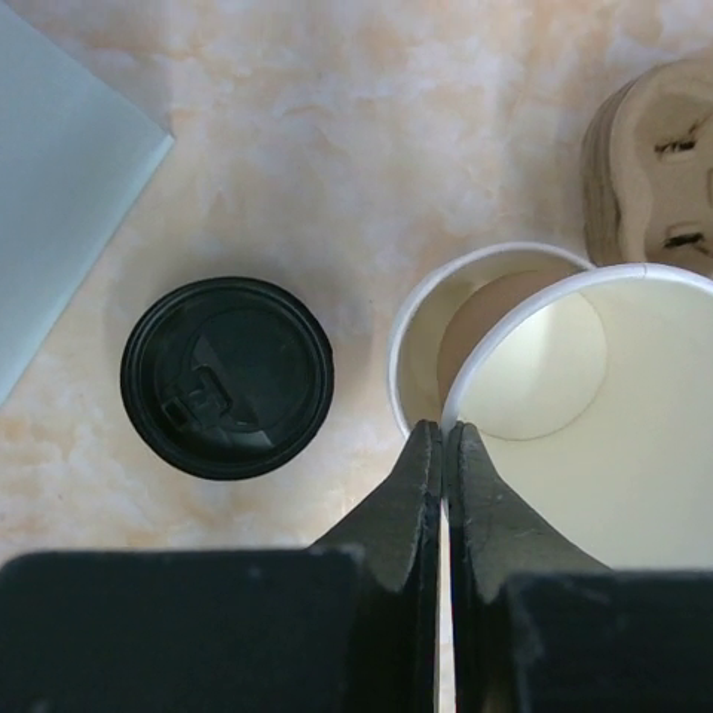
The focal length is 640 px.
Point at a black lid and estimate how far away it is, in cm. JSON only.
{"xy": [229, 349], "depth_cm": 30.1}
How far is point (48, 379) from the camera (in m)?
0.315
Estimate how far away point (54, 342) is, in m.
0.314
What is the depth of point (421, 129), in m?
0.327
